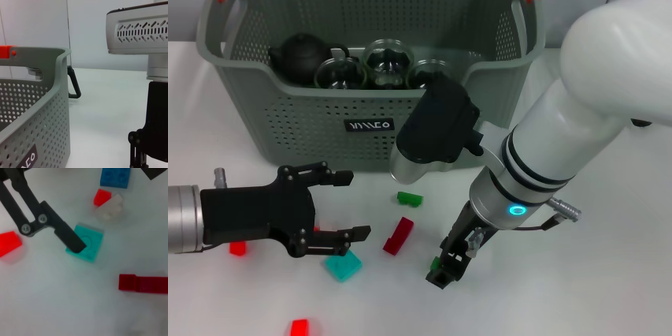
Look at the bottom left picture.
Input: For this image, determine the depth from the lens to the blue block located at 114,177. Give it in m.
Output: About 0.242 m.
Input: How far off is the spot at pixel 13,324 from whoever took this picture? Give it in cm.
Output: 21.4 cm or so.
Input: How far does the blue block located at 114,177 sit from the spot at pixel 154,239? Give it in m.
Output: Somewhere around 0.082 m.
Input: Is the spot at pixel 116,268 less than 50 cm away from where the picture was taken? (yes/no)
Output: yes
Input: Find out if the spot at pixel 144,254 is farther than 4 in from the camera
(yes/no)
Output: yes
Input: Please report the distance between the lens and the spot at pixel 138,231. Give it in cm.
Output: That's 23.2 cm.
